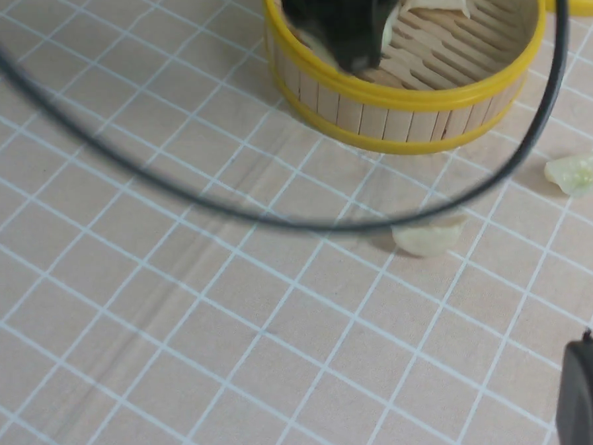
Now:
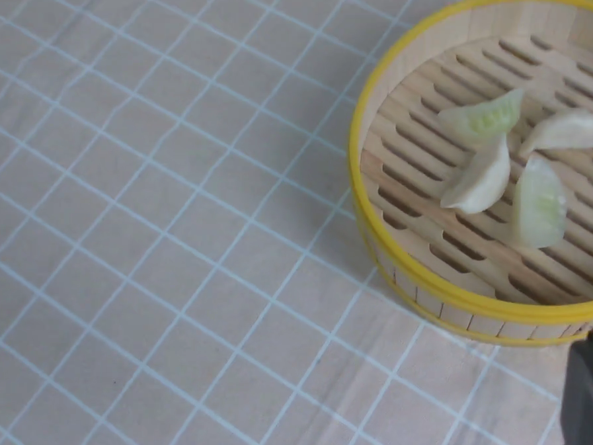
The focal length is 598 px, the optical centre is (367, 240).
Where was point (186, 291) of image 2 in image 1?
[112, 107]
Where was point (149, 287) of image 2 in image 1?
[76, 102]
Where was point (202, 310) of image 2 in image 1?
[127, 121]
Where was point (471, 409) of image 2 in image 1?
[361, 195]
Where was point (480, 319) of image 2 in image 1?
[368, 113]
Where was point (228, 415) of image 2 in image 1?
[150, 198]
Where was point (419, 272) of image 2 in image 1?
[322, 63]
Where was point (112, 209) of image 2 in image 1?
[42, 42]
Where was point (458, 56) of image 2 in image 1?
out of view
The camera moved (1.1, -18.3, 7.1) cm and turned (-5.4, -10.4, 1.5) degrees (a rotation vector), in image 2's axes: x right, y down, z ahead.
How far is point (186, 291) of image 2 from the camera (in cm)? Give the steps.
Match in image 1: (112, 107)
Lens distortion: small
With the camera's turn undone = (112, 107) rotated by (5.4, 10.4, -1.5) degrees = (224, 61)
Shift in y = 61 - 291 = -230 px
Pixels from centre = 61 - 240 = -179 px
Depth = (focal length * move down - pixels from centre * move ahead) / shift = (598 * (-18.3) - (-179) * 7.1) / (-230) = (-10943.4 - (-1270.9)) / (-230) = -9672.5 / (-230) = 42.1 cm
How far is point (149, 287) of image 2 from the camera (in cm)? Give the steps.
Match in image 1: (76, 102)
Lens distortion: small
With the camera's turn undone = (76, 102) rotated by (5.4, 10.4, -1.5) degrees = (191, 59)
Shift in y = 59 - 287 = -228 px
Pixels from centre = 59 - 240 = -181 px
Depth = (focal length * move down - pixels from centre * move ahead) / shift = (598 * (-18.3) - (-181) * 7.1) / (-228) = (-10943.4 - (-1285.1)) / (-228) = -9658.3 / (-228) = 42.4 cm
